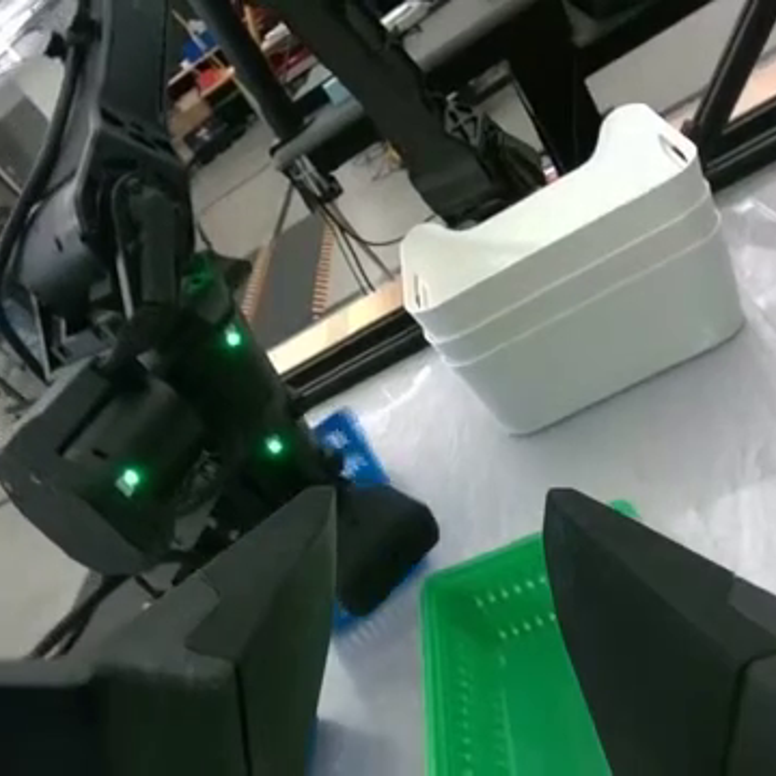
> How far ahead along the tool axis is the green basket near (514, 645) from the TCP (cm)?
21.1
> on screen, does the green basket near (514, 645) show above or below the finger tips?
below
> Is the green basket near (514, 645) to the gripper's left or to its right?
right
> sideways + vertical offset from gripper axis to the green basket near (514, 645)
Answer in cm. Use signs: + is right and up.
(6.2, -20.0)
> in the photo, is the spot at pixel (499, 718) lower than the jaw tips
yes
